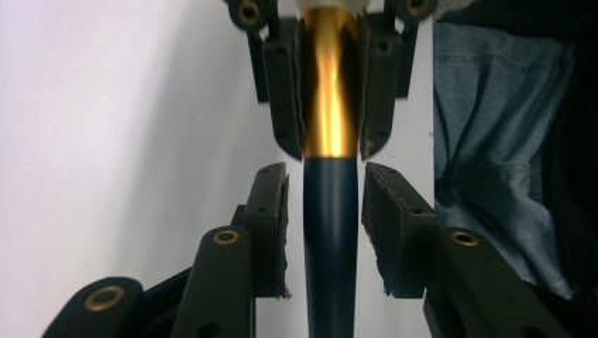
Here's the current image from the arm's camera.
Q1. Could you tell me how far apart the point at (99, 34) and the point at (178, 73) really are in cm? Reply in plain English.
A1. The straight-line distance between the point at (99, 34) and the point at (178, 73) is 7.9 cm.

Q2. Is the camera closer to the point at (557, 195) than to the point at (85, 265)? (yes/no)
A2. No

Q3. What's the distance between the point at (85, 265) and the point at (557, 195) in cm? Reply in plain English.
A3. As the crow flies, the point at (85, 265) to the point at (557, 195) is 34.1 cm.

